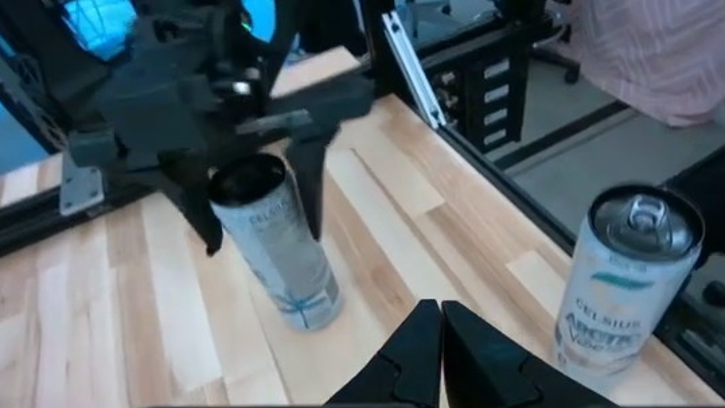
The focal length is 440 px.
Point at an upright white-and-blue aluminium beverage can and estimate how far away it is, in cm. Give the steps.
Pixel: (276, 240)
Edge pixels: (247, 262), (308, 225)
Apparent size = √((308 - 247)² + (262 - 225)²) = 71 px
Actual size ≈ 5.1 cm
Distance from the camera = focal length · actual size / apparent size = 440 · 5.1 / 71 = 31.6 cm
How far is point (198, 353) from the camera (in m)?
0.39
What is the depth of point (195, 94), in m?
0.21
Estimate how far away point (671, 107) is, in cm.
189.4
